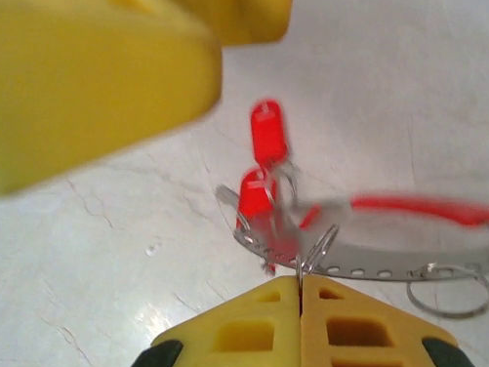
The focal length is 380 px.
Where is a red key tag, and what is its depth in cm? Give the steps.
Position in the image: (271, 150)
Endpoints: (251, 136), (284, 131)
Apparent size = sqrt((284 - 251)^2 + (136 - 131)^2) = 33 px
Actual size: about 2.1 cm
Distance = focal length * actual size / apparent size = 380 * 2.1 / 33 = 24.2 cm
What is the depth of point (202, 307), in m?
0.22
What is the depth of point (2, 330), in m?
0.24
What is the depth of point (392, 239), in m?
0.20
